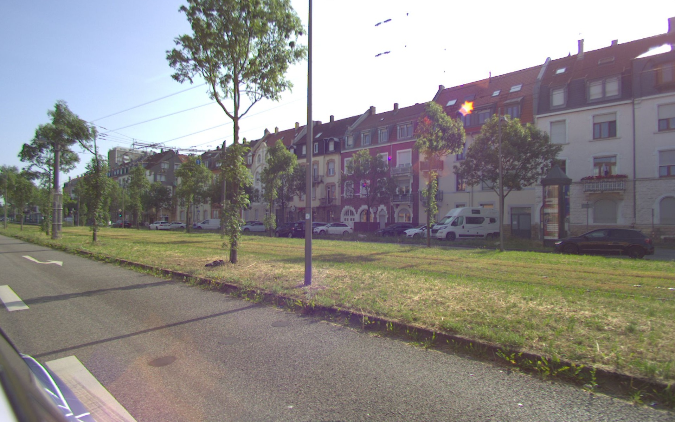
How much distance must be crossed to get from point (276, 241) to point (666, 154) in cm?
3014

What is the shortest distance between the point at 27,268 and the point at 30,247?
957 cm

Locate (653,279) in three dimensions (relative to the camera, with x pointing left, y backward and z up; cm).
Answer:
(-717, -784, -151)

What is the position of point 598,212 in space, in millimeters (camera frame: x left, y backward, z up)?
(-22595, -29742, -210)

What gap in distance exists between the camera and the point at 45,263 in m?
11.5

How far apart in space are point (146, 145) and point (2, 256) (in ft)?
47.8

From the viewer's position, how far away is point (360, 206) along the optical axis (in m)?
46.5

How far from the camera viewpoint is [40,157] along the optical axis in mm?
25625

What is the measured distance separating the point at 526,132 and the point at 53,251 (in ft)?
93.8

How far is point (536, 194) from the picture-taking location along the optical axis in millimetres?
32657

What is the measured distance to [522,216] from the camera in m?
33.6

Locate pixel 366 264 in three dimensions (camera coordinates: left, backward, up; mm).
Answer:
(-990, -10025, -1512)

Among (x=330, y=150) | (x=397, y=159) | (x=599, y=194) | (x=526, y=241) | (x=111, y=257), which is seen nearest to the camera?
(x=111, y=257)

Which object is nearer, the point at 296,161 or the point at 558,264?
the point at 558,264

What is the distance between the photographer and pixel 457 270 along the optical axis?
9093mm

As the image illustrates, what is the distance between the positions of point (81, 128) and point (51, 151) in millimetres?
13581

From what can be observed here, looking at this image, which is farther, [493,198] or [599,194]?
[493,198]

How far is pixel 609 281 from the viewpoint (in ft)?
25.1

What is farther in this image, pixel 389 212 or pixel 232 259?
pixel 389 212

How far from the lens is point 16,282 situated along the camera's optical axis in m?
8.01

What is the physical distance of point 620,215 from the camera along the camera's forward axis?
28623 mm

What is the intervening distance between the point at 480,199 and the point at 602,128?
11.4m

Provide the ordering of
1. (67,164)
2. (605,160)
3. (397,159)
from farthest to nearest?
(397,159), (605,160), (67,164)
